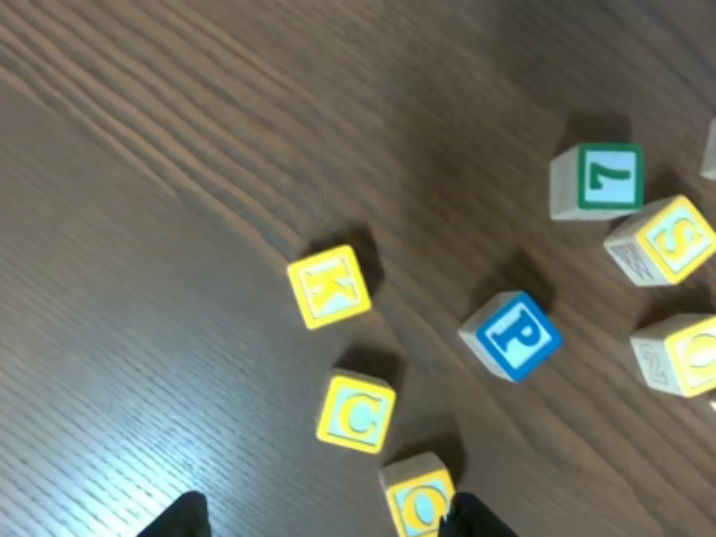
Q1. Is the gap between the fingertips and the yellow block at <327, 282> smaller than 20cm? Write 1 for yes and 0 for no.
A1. 1

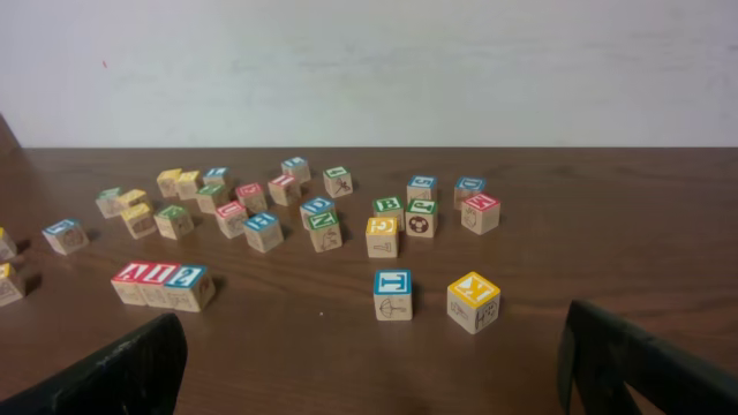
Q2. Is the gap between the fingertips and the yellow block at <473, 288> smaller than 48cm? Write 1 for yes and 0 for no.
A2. 1

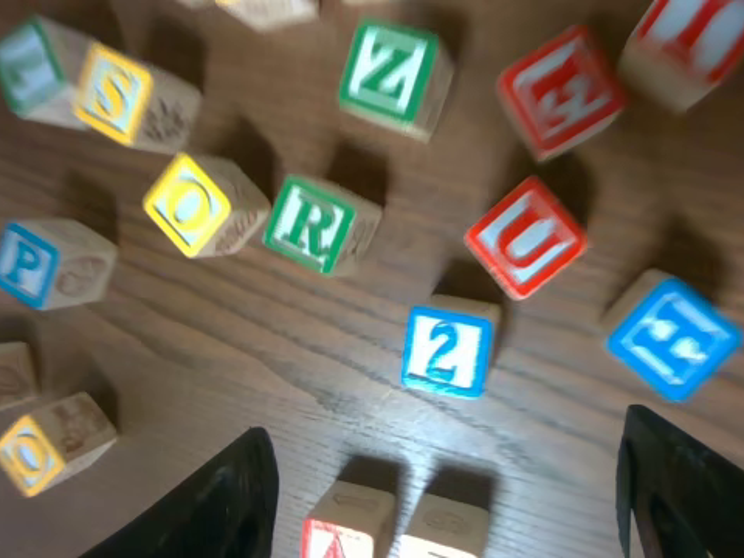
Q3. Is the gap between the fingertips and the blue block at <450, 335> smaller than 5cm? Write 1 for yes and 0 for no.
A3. 0

